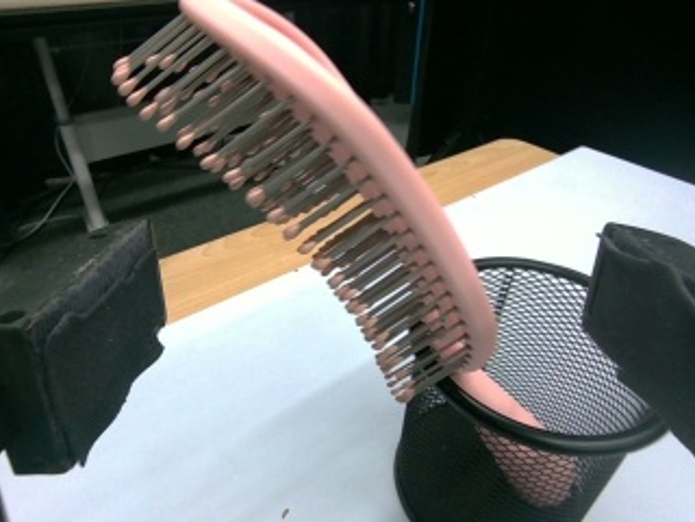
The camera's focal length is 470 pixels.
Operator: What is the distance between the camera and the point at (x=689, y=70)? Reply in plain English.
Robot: The depth is 93.4 cm.
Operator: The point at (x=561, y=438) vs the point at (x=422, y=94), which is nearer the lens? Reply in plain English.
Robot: The point at (x=561, y=438), by the look of it.
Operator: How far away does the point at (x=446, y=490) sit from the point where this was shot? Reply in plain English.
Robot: Its depth is about 18.2 cm.
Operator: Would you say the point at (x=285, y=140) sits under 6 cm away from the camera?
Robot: No
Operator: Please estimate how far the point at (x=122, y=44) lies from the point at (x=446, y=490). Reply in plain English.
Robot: Roughly 161.6 cm.
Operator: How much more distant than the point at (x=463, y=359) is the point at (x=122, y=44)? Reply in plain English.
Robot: Approximately 130.3 cm.
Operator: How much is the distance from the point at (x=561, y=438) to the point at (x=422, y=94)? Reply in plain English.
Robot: Somewhere around 139.5 cm.
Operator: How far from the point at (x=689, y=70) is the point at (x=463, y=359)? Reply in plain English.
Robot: Roughly 111.7 cm.
